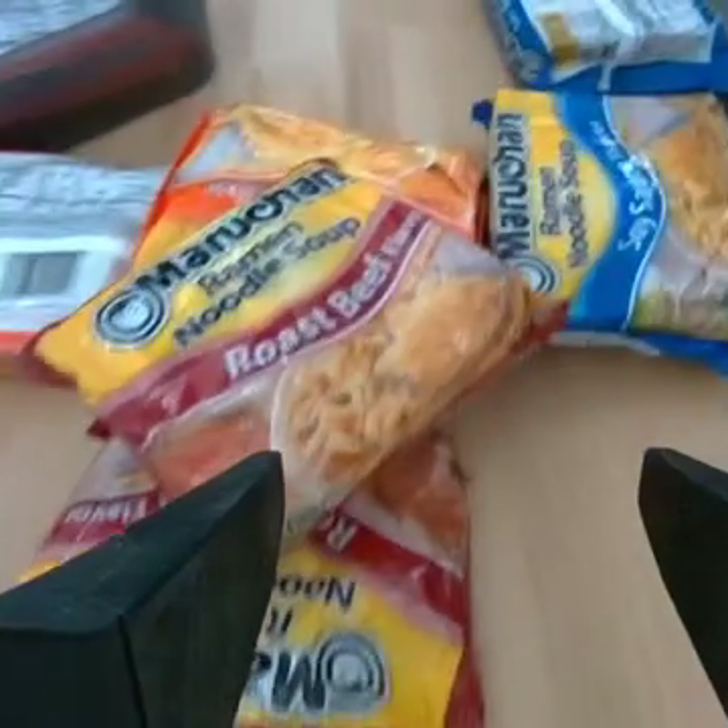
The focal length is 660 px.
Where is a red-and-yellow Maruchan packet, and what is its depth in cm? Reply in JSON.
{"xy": [316, 320], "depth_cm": 18.5}
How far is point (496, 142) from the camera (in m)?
0.273
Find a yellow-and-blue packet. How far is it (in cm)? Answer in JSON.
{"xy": [631, 229], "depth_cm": 24.6}
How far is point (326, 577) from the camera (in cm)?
18.0
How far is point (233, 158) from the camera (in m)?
0.256
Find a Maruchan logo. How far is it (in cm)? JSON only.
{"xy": [132, 312], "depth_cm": 19.2}
